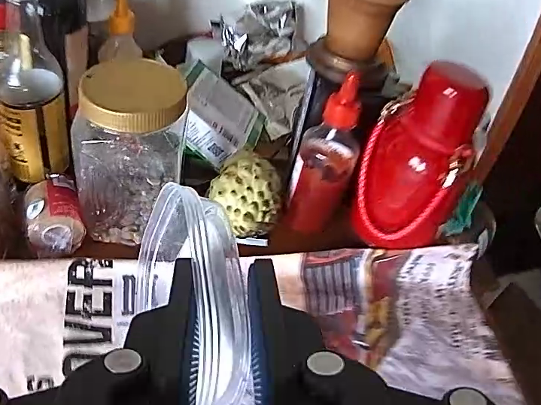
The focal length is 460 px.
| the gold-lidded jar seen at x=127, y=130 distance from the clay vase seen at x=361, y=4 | 0.232 metres |
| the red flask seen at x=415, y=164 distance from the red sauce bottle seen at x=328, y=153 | 0.082 metres |
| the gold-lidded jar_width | 0.090 metres |
